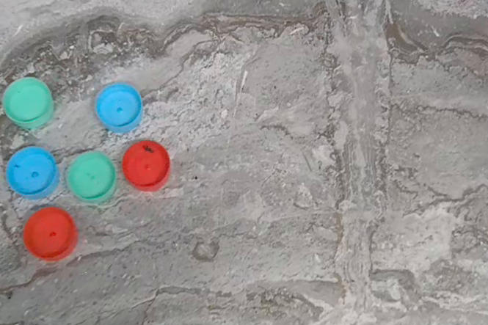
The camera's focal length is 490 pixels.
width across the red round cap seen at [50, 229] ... 0.03 m.
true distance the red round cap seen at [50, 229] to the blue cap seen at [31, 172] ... 0.03 m.
